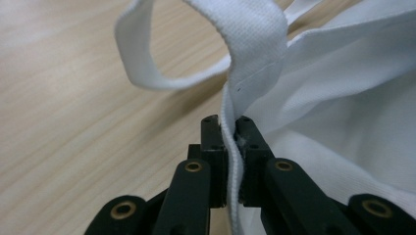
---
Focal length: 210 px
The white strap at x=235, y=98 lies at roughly 9.3 centimeters from the camera.
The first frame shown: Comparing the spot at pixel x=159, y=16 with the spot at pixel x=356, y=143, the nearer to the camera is the spot at pixel x=356, y=143.
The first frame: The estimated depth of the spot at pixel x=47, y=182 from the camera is 14.0 centimeters.
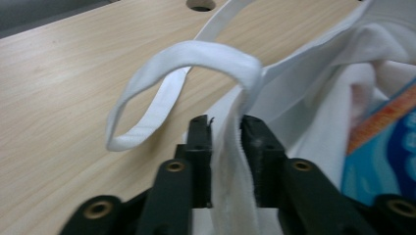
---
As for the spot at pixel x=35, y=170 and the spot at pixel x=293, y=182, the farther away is the spot at pixel x=35, y=170.
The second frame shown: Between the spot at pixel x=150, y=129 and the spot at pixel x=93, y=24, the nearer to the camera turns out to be the spot at pixel x=150, y=129.
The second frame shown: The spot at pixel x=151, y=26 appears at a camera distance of 31.9 centimeters.
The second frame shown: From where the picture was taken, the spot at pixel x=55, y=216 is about 16.9 centimeters away.
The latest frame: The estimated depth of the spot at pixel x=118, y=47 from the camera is 28.8 centimeters.
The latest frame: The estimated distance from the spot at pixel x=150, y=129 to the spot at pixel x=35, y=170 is 10.6 centimeters.
